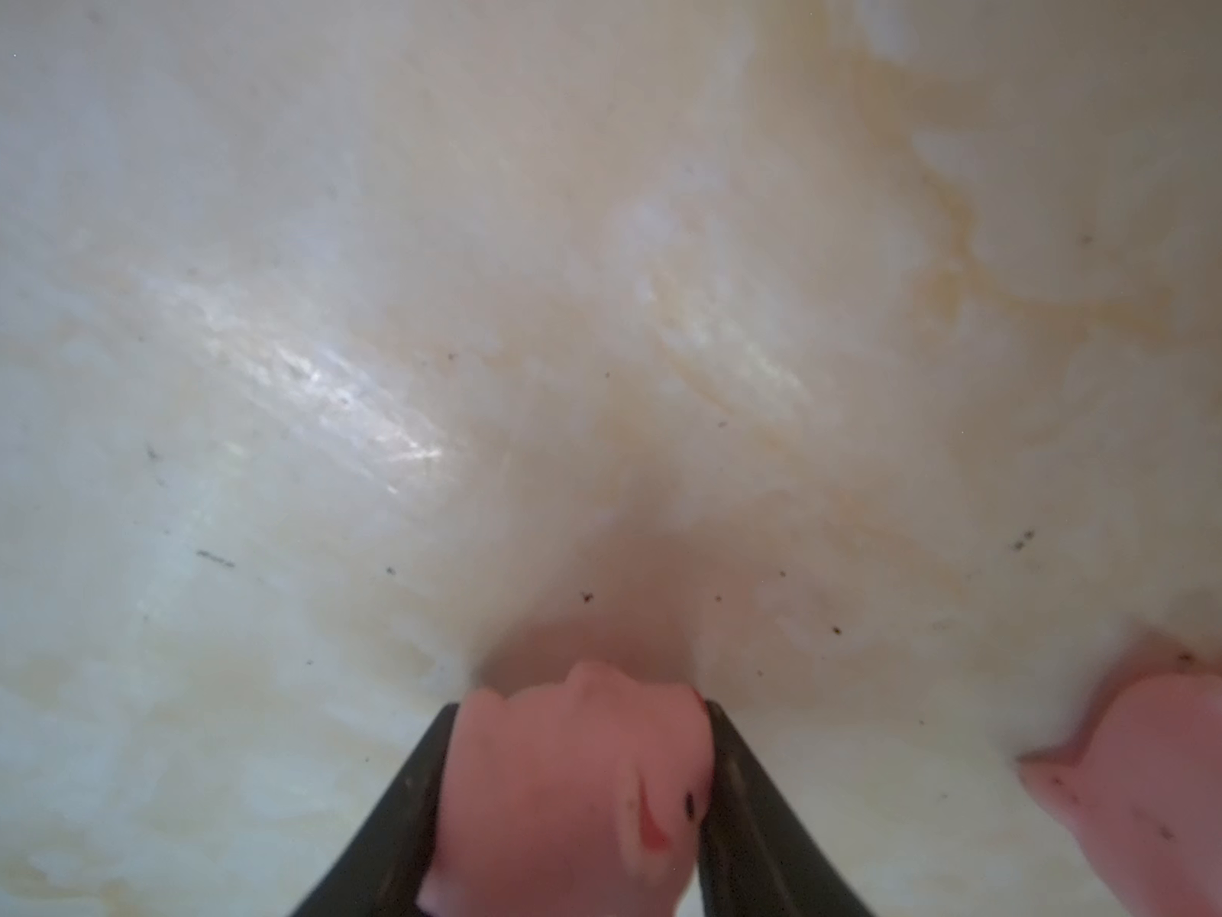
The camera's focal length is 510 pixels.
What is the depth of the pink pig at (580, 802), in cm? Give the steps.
Actual size ~ 3.8 cm
Opposite edges: (444, 775), (699, 826)
Apparent size = sqrt((699 - 444)**2 + (826 - 775)**2) = 260 px
Depth = focal length * actual size / apparent size = 510 * 3.8 / 260 = 7.5 cm
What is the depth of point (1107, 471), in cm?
8.4
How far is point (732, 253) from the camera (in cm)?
7.3
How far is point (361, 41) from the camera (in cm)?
6.4
